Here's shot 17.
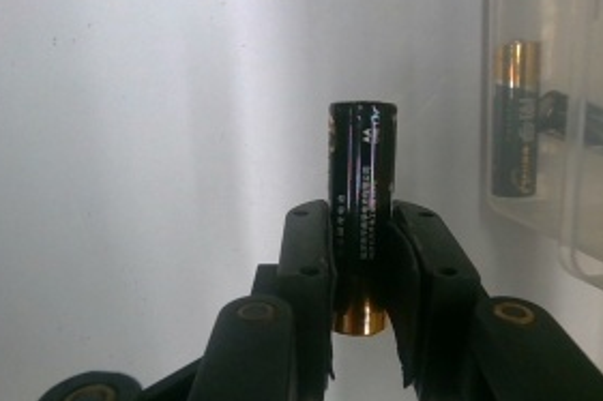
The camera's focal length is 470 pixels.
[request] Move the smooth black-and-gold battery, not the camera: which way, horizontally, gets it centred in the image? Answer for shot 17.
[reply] left
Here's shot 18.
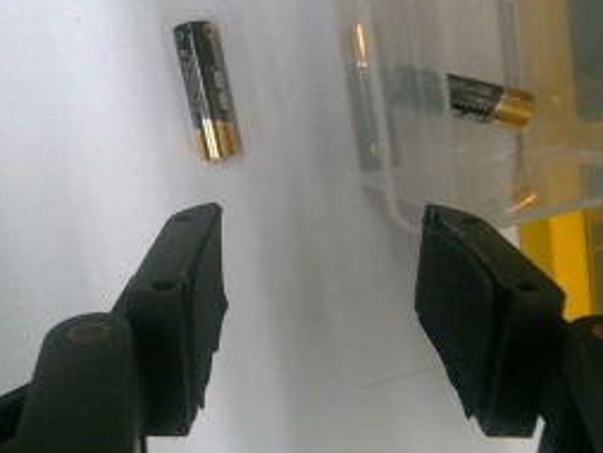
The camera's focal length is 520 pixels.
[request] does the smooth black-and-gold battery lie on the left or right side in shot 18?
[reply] left
